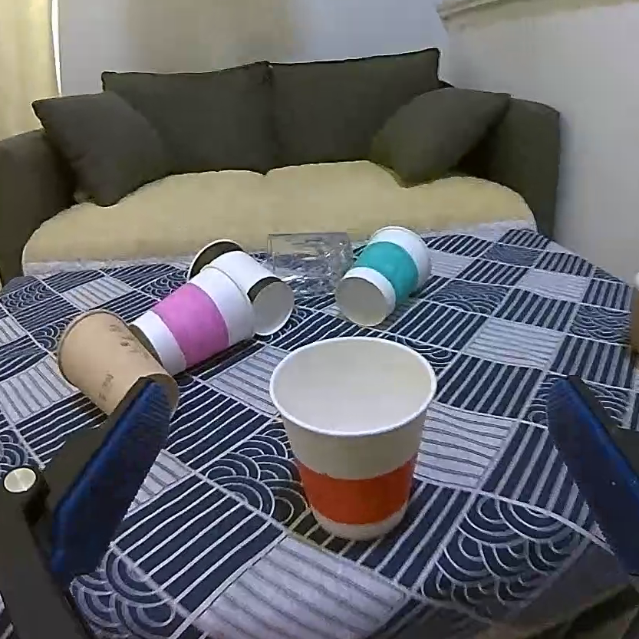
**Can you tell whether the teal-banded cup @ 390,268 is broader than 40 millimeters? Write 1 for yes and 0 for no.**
1

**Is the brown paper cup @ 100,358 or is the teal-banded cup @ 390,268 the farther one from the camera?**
teal-banded cup

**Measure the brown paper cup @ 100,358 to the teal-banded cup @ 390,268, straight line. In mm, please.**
265

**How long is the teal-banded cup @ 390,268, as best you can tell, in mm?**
108

